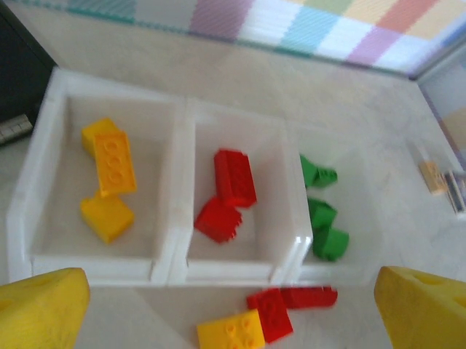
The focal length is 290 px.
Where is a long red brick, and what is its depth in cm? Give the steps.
Position in the image: (309, 297)
Edges: (309, 287), (309, 308)
Size in the image = 308 - 287 = 21 px
Real size ≈ 2.1 cm
Depth = focal length * real size / size in the image = 290 * 2.1 / 21 = 29.0 cm
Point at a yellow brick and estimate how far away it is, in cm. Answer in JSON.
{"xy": [230, 332], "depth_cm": 25.2}
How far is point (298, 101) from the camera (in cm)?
48.9
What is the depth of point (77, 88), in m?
0.260
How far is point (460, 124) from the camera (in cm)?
65.9
